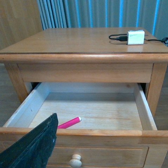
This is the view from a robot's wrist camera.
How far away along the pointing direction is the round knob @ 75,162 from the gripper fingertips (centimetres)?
8.6 cm
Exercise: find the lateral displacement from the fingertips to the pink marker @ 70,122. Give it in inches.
Left: 3.9 in
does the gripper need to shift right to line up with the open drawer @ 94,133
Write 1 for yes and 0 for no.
0
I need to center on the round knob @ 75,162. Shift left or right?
Left
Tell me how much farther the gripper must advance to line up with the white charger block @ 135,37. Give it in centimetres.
34.7 cm
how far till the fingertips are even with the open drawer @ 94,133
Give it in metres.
0.102 m
